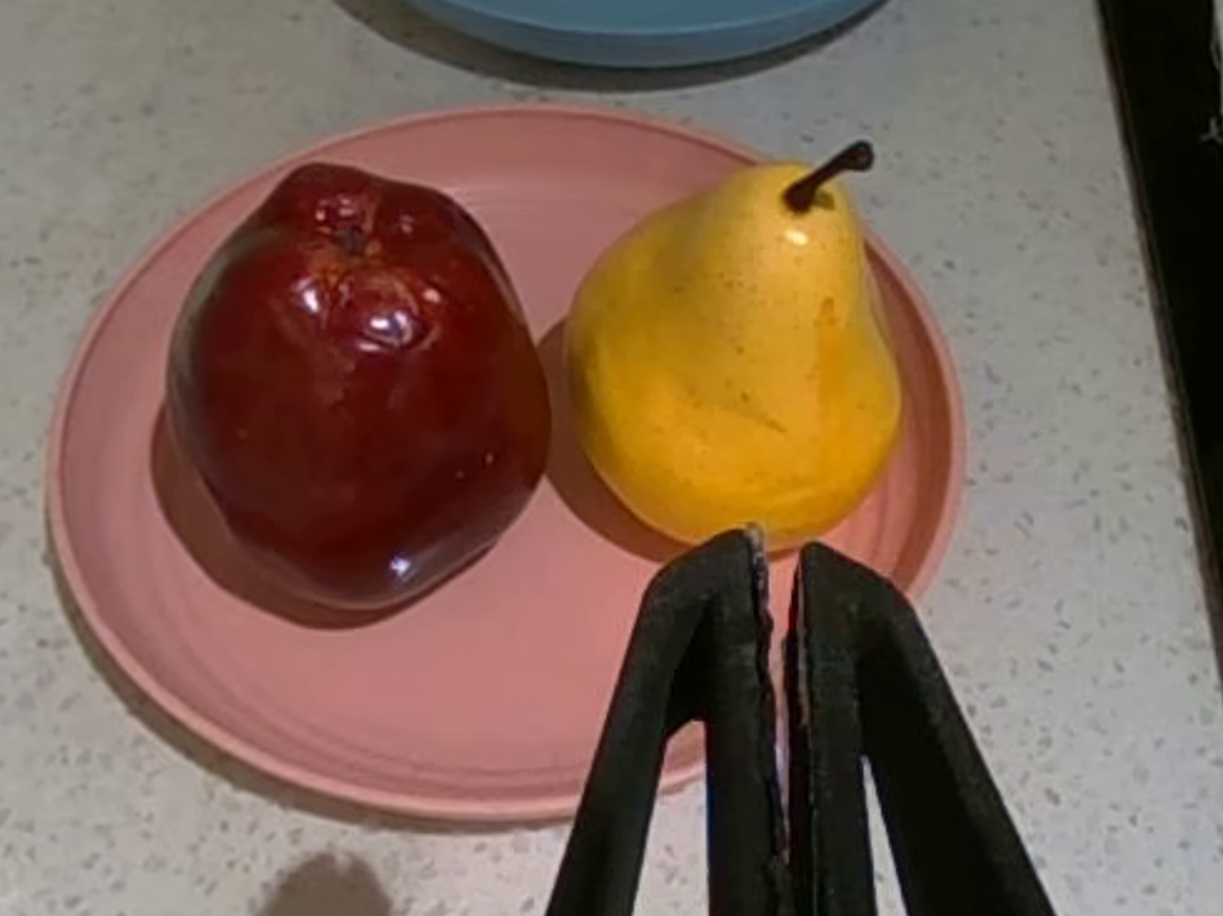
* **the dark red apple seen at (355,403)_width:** 6.6 cm.
